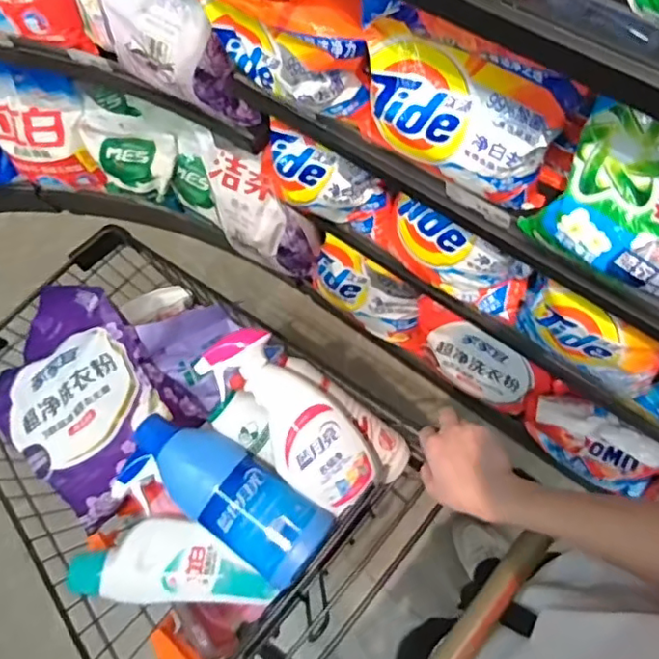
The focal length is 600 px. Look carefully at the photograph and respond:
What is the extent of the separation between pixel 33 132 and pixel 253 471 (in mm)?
1245

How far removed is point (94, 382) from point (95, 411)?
0.04 m

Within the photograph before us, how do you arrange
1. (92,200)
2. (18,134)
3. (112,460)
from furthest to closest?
(92,200) > (18,134) > (112,460)

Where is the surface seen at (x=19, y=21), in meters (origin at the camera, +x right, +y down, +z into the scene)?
(-0.549, -0.554, 1.075)

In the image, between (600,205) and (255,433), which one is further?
(255,433)

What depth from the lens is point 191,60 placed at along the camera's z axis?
87.1 centimetres

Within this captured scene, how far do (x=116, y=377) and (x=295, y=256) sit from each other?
0.58 metres

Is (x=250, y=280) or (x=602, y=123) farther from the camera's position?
(x=250, y=280)

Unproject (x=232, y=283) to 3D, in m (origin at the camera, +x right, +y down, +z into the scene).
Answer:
(-0.257, -0.133, 1.645)

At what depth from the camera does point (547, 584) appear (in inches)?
22.31

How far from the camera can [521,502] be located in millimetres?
530

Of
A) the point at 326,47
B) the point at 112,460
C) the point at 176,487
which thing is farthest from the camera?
the point at 112,460

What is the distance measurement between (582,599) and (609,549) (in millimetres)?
77

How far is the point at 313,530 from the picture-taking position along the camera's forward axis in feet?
2.34

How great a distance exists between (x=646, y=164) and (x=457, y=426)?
0.995 feet

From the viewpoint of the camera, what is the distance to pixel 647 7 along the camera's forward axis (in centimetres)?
38.4

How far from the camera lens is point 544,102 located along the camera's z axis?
54.5 centimetres

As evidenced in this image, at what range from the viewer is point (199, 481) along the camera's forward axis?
0.73 m

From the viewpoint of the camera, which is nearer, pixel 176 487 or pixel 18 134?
pixel 176 487

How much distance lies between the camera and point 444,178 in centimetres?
70.4

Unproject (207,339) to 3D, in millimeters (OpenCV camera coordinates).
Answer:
(-179, 10, 929)

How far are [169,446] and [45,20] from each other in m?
0.82

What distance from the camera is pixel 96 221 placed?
1.86m
